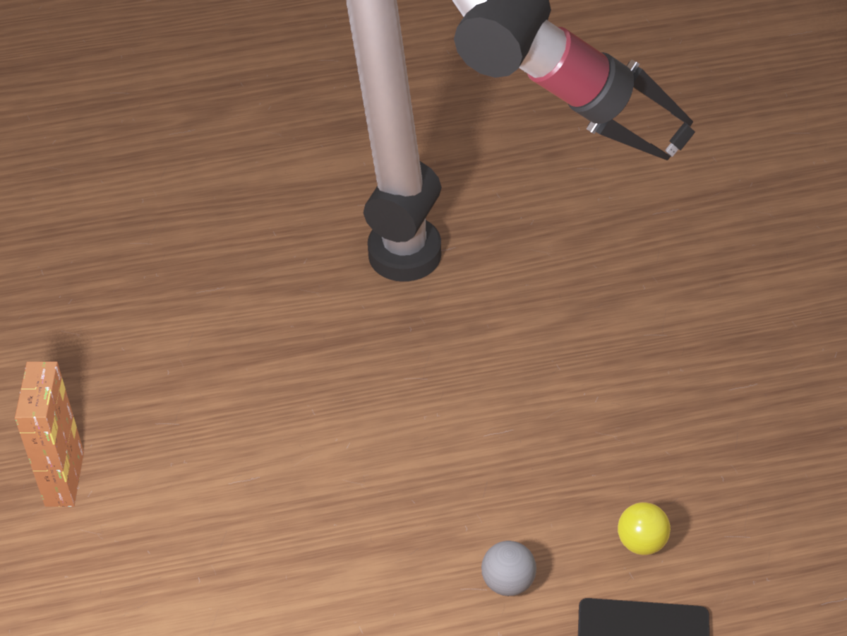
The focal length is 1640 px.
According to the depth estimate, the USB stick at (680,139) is 1.99 m from the camera.
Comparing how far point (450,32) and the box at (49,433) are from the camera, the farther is point (450,32).
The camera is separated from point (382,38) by 2.05 m.
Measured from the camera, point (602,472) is 2.13 m away.
